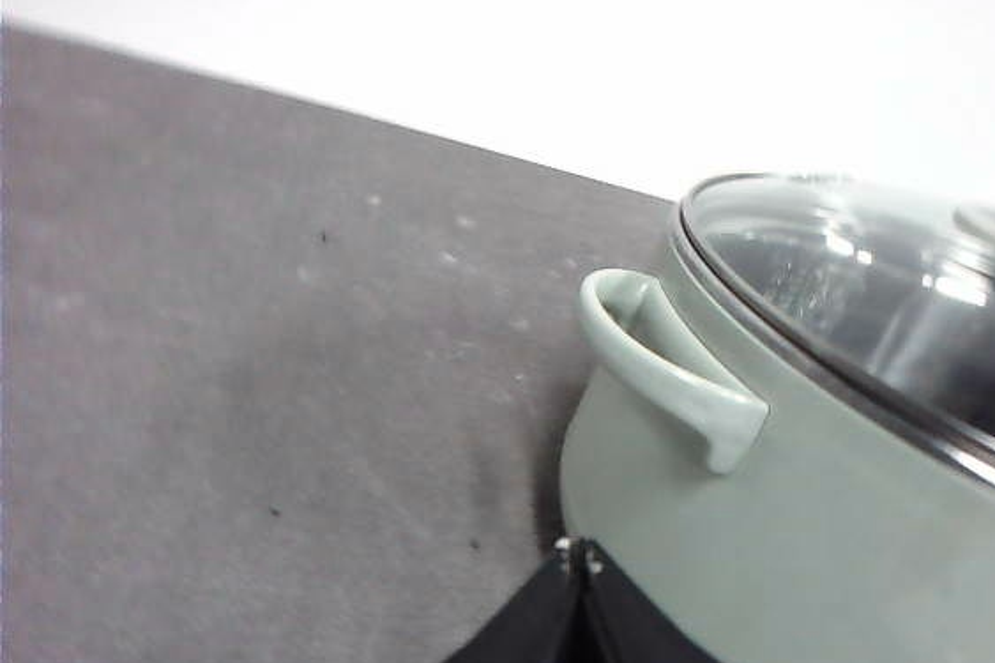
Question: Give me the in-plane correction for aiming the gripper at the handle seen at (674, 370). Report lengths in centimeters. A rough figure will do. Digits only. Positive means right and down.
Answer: +3, +0

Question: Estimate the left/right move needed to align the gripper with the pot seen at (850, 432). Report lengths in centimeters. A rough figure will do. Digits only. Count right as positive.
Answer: +7

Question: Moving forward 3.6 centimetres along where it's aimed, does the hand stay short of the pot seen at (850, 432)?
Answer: yes

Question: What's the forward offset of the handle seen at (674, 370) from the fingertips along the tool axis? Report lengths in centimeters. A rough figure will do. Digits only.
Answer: 9

